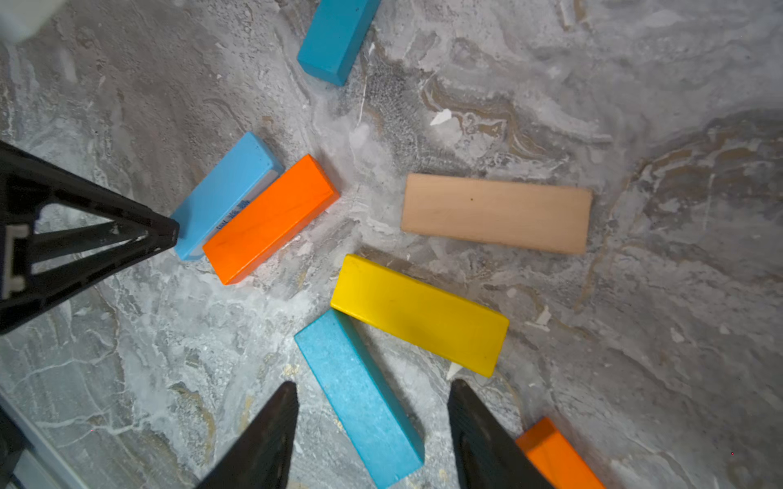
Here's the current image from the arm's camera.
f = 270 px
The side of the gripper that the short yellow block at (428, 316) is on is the right.
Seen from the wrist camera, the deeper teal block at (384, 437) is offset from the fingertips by 0.4 centimeters right.
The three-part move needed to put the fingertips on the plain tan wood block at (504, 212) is 6.4 centimeters right, 3.8 centimeters up and 6.9 centimeters forward.
